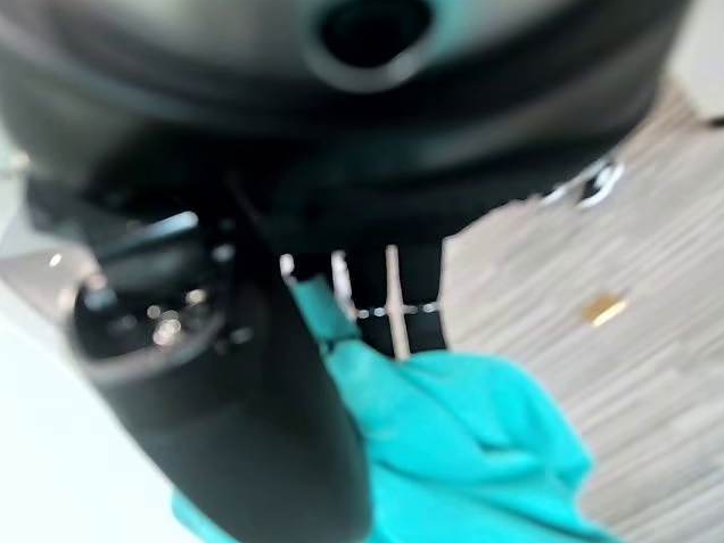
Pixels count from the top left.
Query: Let me know the depth of the surface at 85,118. Answer in a sentence.
Result: The depth at the surface at 85,118 is 5.0 centimeters.
Query: Can you tell me whether the surface at 180,50 or the surface at 429,306 is closer to the camera? Answer in a sentence.
Result: Of the surface at 180,50 and the surface at 429,306, nearest the camera position is the surface at 180,50.
Query: Work out how far the surface at 676,202 is from the camera's viewpoint. Answer in a sentence.
Result: The range from the camera to the surface at 676,202 is 108.0 centimeters.
